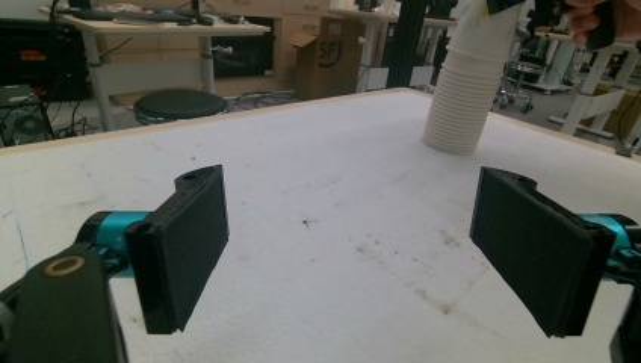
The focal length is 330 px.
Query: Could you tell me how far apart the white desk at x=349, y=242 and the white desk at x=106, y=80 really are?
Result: 71.8 inches.
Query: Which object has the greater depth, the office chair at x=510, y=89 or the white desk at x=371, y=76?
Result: The office chair.
